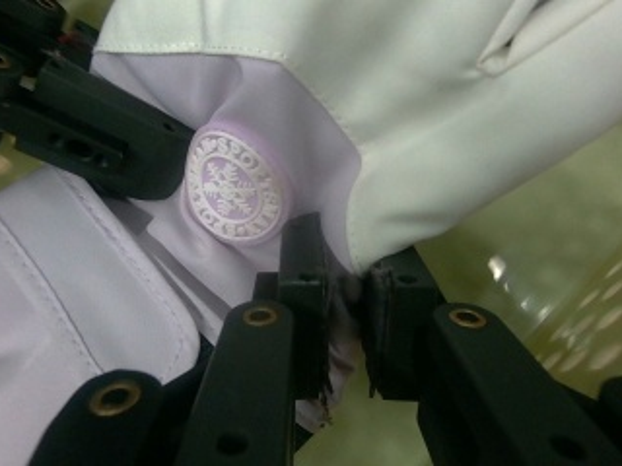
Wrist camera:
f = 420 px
**The spot at (x=457, y=346) closer than 30 millimeters to the lens?**
No.

**What is the Euclidean distance between the spot at (x=453, y=47) and the spot at (x=201, y=255)?**
About 66 millimeters.

**How far does the camera sit from the spot at (x=137, y=338)?**
Roughly 92 millimeters.

**how far is it the spot at (x=234, y=218) to the spot at (x=459, y=109)**
The distance is about 51 millimeters.

**depth check: the spot at (x=459, y=109) beyond the spot at (x=201, y=255)?**
No.

**How do the spot at (x=234, y=218) and the spot at (x=453, y=47) compare, which is closer to the camera?**
The spot at (x=453, y=47) is the nearer one.

